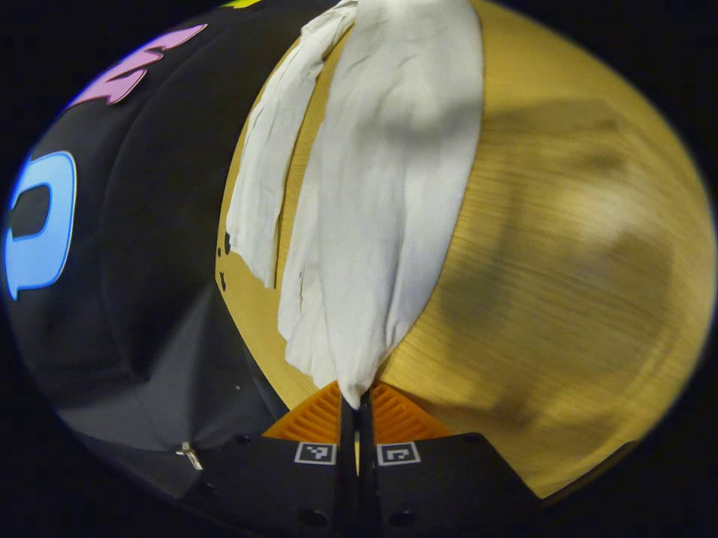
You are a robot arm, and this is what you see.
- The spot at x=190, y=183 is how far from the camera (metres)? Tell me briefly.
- Relative to the camera, the spot at x=190, y=183 sits at a depth of 0.400 metres.
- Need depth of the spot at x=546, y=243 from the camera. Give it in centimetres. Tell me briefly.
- Looking through the camera, the spot at x=546, y=243 is about 6.3 centimetres away.
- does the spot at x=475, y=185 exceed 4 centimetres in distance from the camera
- yep
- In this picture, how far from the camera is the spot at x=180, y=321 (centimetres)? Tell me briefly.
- The camera sees the spot at x=180, y=321 at a depth of 46.9 centimetres.
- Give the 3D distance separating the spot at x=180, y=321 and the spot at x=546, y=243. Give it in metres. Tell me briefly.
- Straight-line distance, the spot at x=180, y=321 to the spot at x=546, y=243: 0.674 metres.
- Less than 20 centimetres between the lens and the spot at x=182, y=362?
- nope
